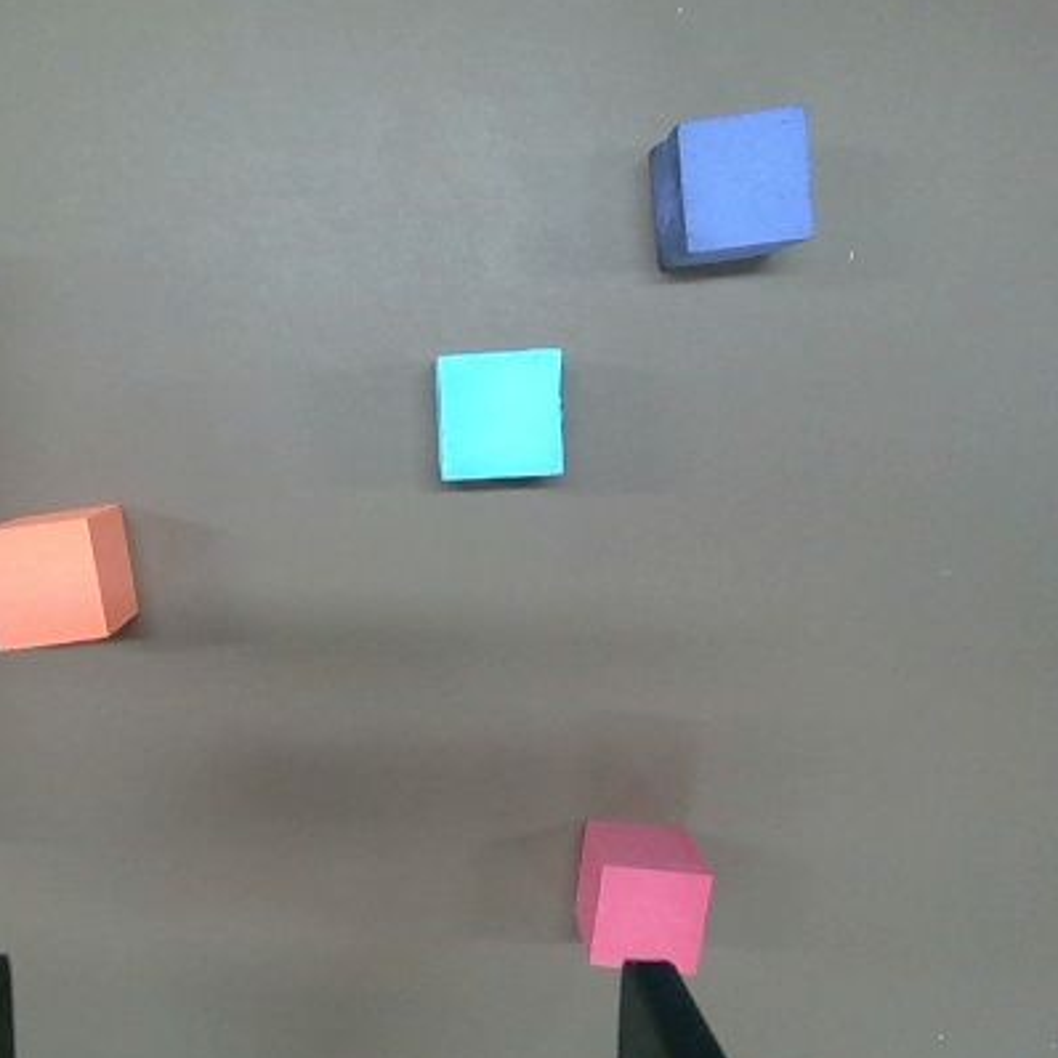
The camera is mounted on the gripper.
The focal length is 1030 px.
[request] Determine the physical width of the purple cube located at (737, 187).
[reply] 3.1in
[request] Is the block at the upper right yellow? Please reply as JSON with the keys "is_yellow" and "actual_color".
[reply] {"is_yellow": false, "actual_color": "blue"}
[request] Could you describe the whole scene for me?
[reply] Seen from above, a plain gray surface holds four scattered blocks: a blue one at the upper right, a bright cyan one near the middle, an orange one cut off by the left edge, and a pink one toward the bottom. The dark tips of a gripper show at the bottom edge, one of them overlapping the pink block in view. Soft shadows fall across the otherwise mostly bare surface.
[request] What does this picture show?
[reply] It shows four colored blocks spread out on a plain gray surface, with dark gripper fingers poking in at the bottom edge.
